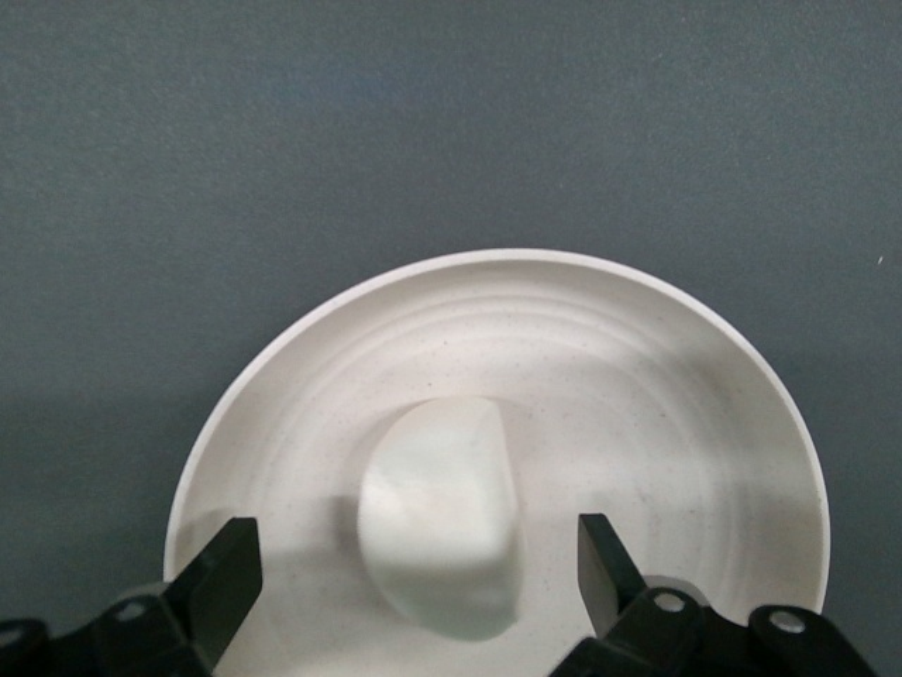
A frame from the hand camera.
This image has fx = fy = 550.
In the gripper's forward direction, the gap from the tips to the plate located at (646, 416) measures 1.8 centimeters.
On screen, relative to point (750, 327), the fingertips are lower.
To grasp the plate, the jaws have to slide right.
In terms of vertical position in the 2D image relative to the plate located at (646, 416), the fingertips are further down.
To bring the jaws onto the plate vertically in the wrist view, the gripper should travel 3.7 centimeters up.
